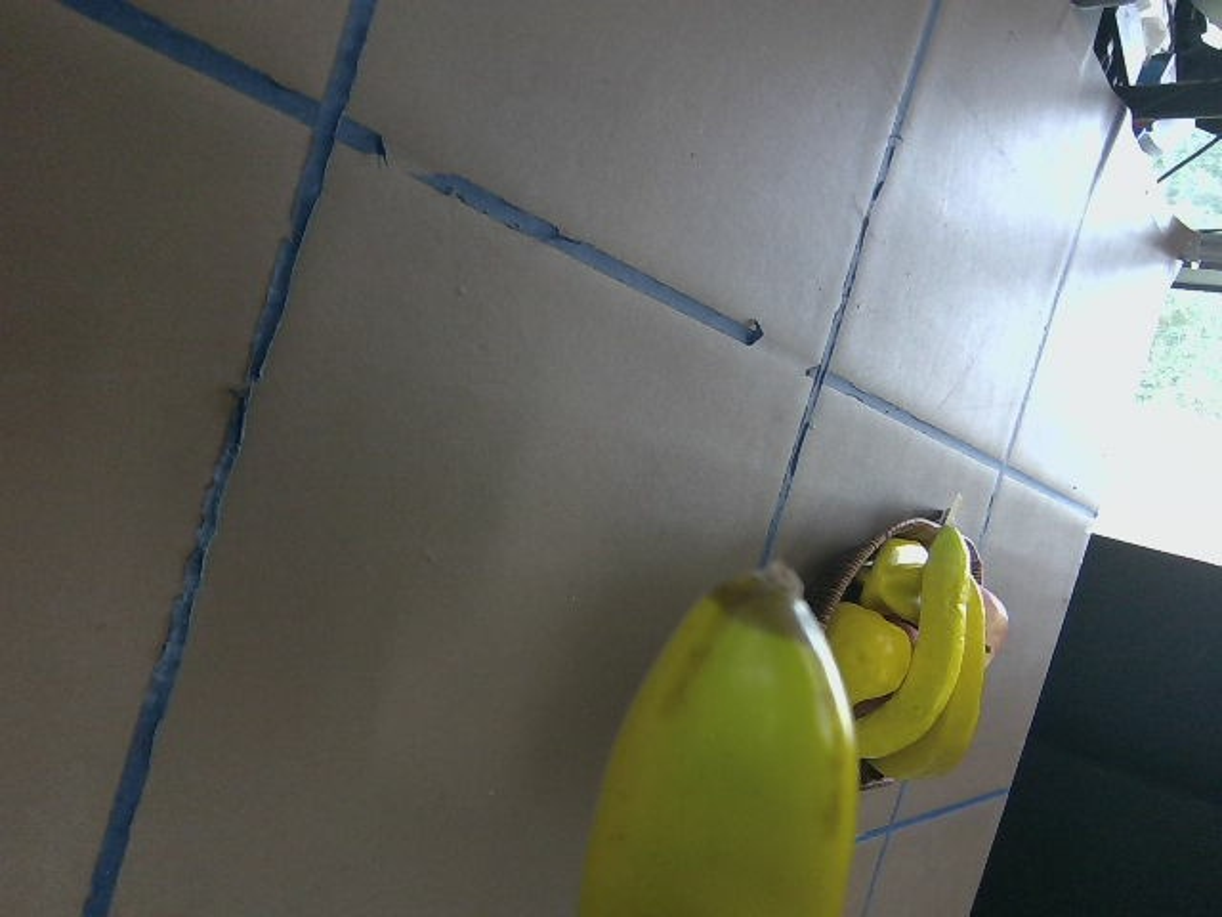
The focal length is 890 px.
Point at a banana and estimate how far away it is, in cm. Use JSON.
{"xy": [728, 803], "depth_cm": 12.2}
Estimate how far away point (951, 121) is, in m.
0.680
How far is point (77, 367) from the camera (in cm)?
29.6
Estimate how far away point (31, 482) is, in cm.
29.4
